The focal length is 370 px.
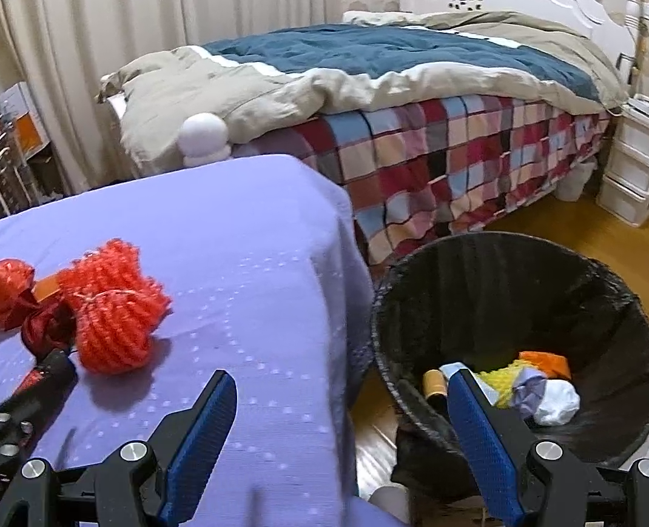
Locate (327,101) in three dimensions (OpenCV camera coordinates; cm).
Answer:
(0.3, -23.5, 50.7)

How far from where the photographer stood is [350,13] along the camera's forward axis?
177.0 centimetres

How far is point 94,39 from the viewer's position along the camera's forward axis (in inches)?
53.84

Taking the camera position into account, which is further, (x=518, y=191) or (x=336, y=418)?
(x=518, y=191)

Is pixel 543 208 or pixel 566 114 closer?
pixel 566 114

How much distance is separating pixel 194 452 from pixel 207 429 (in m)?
0.010

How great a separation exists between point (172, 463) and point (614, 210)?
6.247 feet

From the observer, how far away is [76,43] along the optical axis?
132.9cm

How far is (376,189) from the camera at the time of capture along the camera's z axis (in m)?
0.628

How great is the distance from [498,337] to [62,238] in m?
0.474

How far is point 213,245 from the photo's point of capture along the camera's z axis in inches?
10.32

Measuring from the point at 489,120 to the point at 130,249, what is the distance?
2.610 ft

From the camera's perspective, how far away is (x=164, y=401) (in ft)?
0.536

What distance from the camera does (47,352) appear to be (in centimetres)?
17.5

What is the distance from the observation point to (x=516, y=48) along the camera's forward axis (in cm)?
117.0

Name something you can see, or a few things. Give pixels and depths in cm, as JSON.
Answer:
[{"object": "black plastic bag", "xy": [524, 285], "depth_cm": 37.0}, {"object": "crumpled white wad", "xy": [561, 401], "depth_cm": 29.3}]

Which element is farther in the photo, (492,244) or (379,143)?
(379,143)

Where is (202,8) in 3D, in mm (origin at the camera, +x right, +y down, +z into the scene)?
(-677, -1395, 1618)
